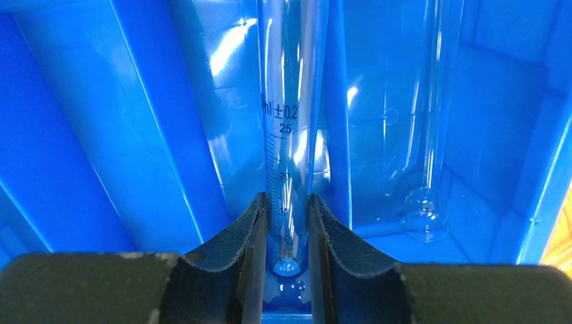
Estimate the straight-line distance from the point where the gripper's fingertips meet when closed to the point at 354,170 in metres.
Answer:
0.08

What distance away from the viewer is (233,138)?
0.644 ft

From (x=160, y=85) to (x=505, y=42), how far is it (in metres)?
0.16

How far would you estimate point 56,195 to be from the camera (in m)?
0.17

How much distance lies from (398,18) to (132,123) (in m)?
0.18

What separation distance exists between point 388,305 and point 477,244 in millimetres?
175

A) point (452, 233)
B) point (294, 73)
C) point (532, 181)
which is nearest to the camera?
point (294, 73)

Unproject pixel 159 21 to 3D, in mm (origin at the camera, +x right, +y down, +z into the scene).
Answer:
(-65, -71, 142)

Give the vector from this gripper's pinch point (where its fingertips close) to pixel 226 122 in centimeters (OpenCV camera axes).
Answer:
(-4.1, -4.5, 4.1)

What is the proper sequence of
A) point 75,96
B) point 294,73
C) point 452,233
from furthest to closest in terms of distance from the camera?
point 452,233 → point 75,96 → point 294,73

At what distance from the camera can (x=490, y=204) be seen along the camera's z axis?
0.16 metres

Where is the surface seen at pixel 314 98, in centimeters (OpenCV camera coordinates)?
(0.9, -2.6, 11.2)

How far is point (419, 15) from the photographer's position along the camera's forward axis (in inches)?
6.54

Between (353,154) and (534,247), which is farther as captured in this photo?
(353,154)

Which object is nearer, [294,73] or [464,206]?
[294,73]

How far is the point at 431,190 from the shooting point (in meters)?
0.22

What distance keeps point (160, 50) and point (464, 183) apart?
19.2 centimetres

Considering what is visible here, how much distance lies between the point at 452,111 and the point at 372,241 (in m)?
0.11

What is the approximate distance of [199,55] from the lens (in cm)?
16.9

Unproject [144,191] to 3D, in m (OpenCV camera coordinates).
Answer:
(-0.108, 0.019, 0.212)

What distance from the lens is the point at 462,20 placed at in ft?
0.54

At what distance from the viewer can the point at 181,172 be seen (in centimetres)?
14.2

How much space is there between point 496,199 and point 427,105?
0.07 m

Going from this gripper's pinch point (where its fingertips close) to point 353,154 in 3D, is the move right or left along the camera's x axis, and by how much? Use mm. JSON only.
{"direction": "right", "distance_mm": 46}

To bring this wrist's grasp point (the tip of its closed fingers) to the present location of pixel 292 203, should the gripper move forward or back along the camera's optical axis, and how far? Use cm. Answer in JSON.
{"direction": "back", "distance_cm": 2.1}

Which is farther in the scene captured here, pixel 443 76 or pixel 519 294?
pixel 443 76

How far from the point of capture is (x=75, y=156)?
0.18m
